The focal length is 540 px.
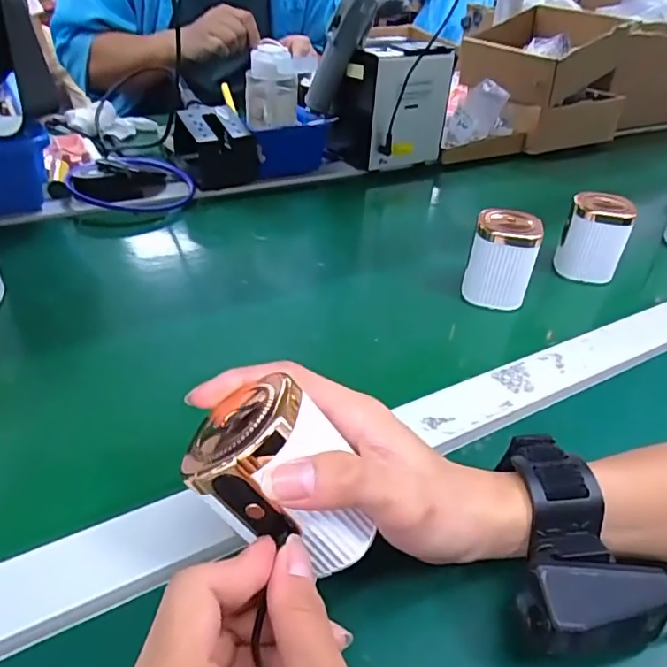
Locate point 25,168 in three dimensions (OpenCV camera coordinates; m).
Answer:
(-0.313, -0.168, 0.549)

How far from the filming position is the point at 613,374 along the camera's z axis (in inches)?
16.05

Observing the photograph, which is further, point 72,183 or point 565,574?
point 72,183

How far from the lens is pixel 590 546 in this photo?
0.813 ft

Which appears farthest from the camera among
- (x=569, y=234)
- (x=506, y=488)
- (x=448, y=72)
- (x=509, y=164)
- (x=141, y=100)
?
(x=141, y=100)

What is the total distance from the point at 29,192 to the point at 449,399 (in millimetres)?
480

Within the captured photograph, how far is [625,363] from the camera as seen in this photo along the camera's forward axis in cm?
41.7

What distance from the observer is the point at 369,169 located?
0.72 m

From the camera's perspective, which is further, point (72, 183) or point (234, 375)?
point (72, 183)

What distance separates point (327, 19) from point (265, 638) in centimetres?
113.1

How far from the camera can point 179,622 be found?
158 mm

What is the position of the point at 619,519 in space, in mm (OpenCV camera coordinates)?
(137, 89, 259)

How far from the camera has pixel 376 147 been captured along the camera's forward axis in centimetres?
69.6

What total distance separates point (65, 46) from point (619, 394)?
109.8 cm

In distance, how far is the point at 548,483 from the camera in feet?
0.84

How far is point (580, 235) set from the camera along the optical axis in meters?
0.51

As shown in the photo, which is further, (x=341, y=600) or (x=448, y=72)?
(x=448, y=72)

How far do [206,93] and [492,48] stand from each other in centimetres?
56.0

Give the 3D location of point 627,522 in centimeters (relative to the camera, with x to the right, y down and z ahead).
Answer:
(14.1, 9.0, 25.9)

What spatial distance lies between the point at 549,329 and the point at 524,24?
1.744ft

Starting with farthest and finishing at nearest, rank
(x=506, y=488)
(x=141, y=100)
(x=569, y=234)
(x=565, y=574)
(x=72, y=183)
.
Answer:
(x=141, y=100) > (x=72, y=183) > (x=569, y=234) > (x=506, y=488) > (x=565, y=574)

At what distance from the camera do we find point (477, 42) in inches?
31.63

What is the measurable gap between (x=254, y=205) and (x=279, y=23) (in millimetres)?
619
